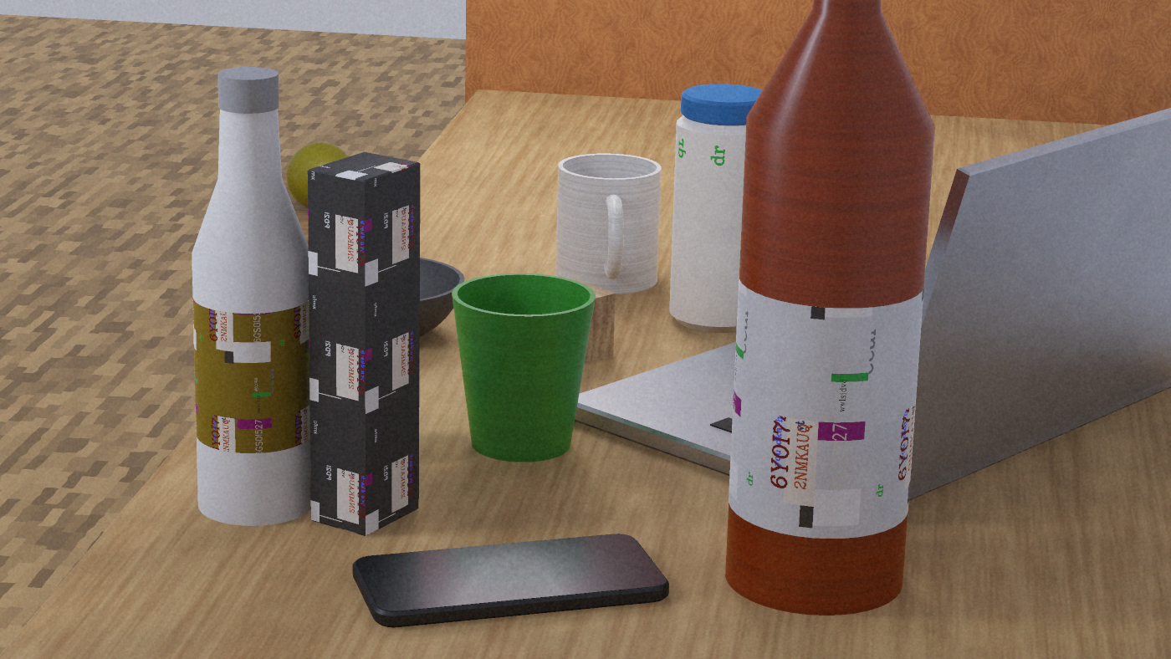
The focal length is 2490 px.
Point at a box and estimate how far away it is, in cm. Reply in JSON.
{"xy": [364, 340], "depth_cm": 123.9}
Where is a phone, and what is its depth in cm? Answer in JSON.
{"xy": [508, 579], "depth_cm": 120.6}
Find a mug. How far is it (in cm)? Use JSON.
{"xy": [609, 221], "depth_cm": 163.1}
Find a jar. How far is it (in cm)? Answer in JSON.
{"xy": [708, 206], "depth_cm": 157.3}
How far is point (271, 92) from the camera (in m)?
1.233
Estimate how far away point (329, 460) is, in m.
1.273
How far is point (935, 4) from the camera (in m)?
2.176
